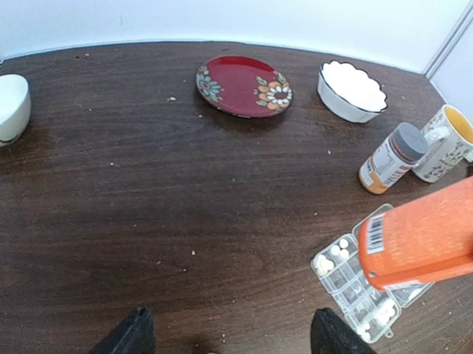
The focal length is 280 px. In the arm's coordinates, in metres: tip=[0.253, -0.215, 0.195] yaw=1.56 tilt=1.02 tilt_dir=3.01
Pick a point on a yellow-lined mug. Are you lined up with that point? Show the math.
Yellow-lined mug: pixel (457, 140)
Going straight down, the gripper lands at: (197, 334)
Offset right in the image ≈ 0.360 m
Offset up in the image ≈ 0.225 m
Image right, in the arm's axes = (cos(yaw), sin(yaw)) = (cos(1.56), sin(1.56)) = (0.011, 1.000)
Image up, in the arm's axes = (-sin(yaw), cos(yaw)) = (-1.000, 0.011)
Move = offset right × image right + offset up × image up = 0.360 × (0.011, 1.000) + 0.225 × (-1.000, 0.011) = (-0.221, 0.362) m
Target = tip + move = (0.253, -0.215) + (-0.221, 0.362) = (0.032, 0.147) m
Length of the move = √((-0.221)² + 0.362²) = 0.424 m
Lined up (within 0.02 m)? 0.424 ≥ 0.02, so no
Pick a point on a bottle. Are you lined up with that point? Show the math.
Bottle: pixel (405, 146)
Going straight down, the gripper lands at: (197, 334)
Offset right in the image ≈ 0.229 m
Offset up in the image ≈ 0.192 m
Image right, in the arm's axes = (cos(yaw), sin(yaw)) = (cos(1.56), sin(1.56)) = (0.011, 1.000)
Image up, in the arm's axes = (-sin(yaw), cos(yaw)) = (-1.000, 0.011)
Move = offset right × image right + offset up × image up = 0.229 × (0.011, 1.000) + 0.192 × (-1.000, 0.011) = (-0.189, 0.231) m
Target = tip + move = (0.253, -0.215) + (-0.189, 0.231) = (0.064, 0.016) m
Length of the move = √((-0.189)² + 0.231²) = 0.298 m
Lined up (within 0.02 m)? 0.298 ≥ 0.02, so no
